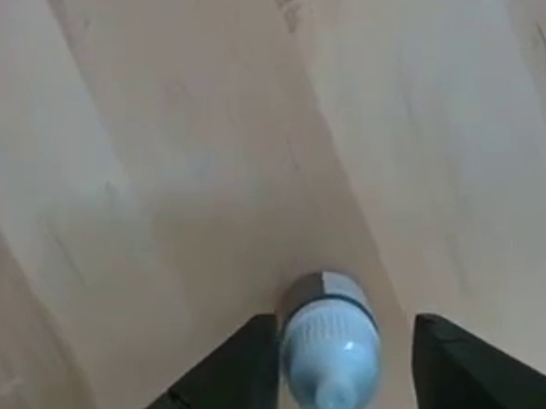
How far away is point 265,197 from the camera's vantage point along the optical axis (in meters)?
0.132

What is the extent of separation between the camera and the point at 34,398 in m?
0.138

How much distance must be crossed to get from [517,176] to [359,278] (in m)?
0.040

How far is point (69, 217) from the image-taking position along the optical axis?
13.4 cm

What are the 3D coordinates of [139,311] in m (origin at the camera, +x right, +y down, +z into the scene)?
(-0.030, 0.024, 0.135)

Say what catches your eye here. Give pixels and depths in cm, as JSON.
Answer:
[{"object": "white-capped bottle", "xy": [326, 350], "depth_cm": 9.1}]

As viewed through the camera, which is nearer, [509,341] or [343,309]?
[343,309]

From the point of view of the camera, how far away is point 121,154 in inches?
5.22

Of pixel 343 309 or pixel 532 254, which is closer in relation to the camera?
pixel 343 309

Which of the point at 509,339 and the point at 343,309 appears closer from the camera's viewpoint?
the point at 343,309

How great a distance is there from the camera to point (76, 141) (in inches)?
5.24

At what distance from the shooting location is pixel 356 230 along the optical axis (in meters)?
0.131

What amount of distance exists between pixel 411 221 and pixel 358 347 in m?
0.046

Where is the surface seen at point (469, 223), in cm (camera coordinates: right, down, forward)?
(4.3, 0.4, 13.0)

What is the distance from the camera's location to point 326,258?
0.132 metres

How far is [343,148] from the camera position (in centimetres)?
13.0

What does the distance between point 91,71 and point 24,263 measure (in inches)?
1.76

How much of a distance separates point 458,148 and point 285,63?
0.041 m
